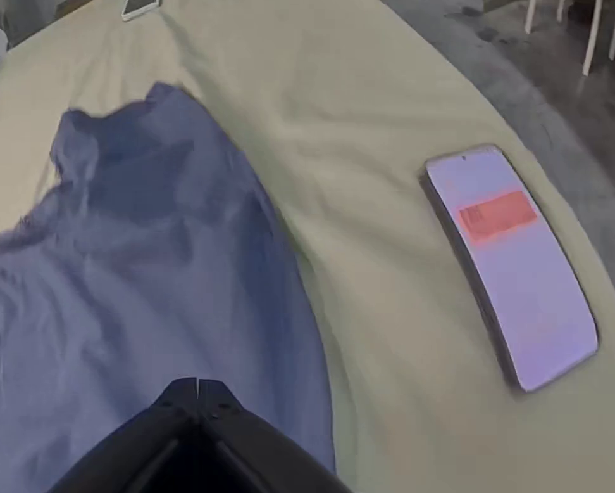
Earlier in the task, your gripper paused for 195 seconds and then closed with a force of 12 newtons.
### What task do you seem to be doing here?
You seem to be handling or folding a blue garment that is spread out in front of you.

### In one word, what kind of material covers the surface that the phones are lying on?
Fabric

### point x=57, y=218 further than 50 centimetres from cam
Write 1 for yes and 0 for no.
0

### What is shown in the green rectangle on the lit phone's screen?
The rectangle is red, not green.

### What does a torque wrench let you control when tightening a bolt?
It lets you control how much turning force is applied to the bolt.

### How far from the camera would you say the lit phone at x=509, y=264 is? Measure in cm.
Maybe 21.9 centimetres.

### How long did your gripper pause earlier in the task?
Your gripper paused for 195 seconds.

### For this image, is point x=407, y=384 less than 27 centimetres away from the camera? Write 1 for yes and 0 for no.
1

